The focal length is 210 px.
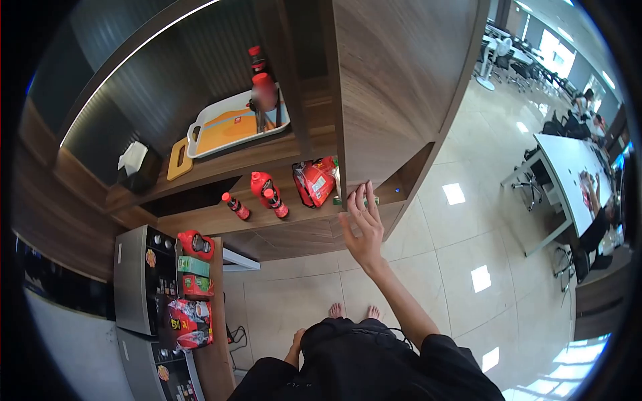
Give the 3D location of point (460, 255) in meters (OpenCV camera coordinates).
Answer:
(1.136, 0.468, 1.396)

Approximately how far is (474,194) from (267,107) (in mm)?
1974

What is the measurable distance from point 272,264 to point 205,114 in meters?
1.308

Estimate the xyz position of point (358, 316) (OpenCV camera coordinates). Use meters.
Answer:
(0.247, 0.857, 1.311)

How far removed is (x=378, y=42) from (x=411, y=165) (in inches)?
25.77

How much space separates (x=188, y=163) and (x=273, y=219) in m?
0.487

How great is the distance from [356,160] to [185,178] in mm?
537

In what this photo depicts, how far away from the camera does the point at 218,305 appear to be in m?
0.756

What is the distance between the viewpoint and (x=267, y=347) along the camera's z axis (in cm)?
130.3

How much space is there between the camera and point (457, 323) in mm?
1184

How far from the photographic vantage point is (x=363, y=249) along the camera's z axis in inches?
15.06

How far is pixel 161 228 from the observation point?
0.950 metres

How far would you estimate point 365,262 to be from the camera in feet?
1.282

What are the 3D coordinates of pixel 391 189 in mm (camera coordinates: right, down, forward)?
(306, -48, 915)

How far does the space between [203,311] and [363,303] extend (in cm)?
111.0

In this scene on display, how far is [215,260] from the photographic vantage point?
2.742ft

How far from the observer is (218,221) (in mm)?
941

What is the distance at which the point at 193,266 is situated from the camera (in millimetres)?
701
